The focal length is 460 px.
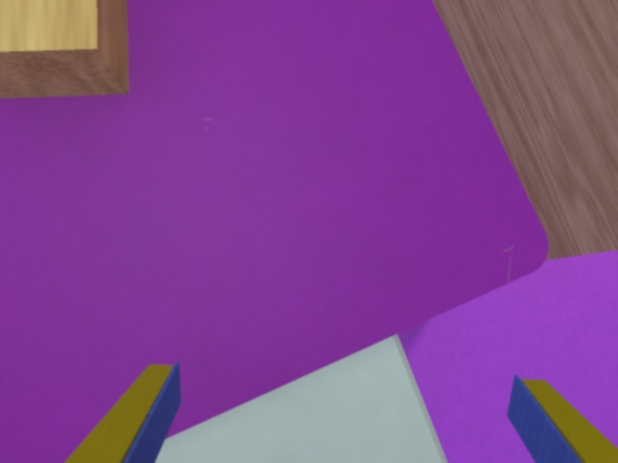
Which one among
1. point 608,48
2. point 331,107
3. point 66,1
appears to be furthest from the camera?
point 608,48

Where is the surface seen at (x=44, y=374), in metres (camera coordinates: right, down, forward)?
(-0.075, 0.041, 0.131)

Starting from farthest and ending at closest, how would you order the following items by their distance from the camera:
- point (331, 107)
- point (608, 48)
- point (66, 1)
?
point (608, 48), point (331, 107), point (66, 1)

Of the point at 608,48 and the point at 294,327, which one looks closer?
the point at 294,327

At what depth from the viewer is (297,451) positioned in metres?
0.134

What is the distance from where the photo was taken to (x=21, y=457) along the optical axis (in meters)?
0.127

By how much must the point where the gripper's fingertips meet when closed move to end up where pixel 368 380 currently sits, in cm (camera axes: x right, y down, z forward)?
(0.9, 0.8, 3.2)

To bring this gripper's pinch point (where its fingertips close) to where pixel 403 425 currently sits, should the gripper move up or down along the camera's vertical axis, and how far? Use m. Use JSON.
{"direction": "down", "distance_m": 0.022}

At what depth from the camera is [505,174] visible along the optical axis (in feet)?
0.491

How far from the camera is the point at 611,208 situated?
50.6cm

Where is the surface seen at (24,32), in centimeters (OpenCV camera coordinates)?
(-7.3, -5.1, 11.7)

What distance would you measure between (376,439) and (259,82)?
4.57 inches

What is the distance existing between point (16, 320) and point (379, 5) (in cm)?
15.0

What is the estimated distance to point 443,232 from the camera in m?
0.145

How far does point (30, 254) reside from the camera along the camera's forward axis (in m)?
0.135

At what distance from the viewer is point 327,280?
0.461 ft

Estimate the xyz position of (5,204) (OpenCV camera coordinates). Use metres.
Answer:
(-0.090, -0.008, 0.137)

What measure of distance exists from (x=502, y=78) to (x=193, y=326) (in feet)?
1.965

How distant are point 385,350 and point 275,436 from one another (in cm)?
4.1

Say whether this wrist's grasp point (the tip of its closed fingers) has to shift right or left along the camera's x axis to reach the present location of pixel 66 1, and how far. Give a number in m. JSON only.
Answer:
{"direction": "left", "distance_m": 0.072}

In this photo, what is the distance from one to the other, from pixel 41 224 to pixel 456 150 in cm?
13.0

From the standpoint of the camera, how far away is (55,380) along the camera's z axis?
0.130m

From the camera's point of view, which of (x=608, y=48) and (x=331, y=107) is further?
(x=608, y=48)

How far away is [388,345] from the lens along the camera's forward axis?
0.141 m

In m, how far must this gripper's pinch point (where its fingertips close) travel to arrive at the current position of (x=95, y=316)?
0.077

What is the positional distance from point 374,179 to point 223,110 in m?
0.053

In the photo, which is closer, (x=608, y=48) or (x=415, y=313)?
(x=415, y=313)
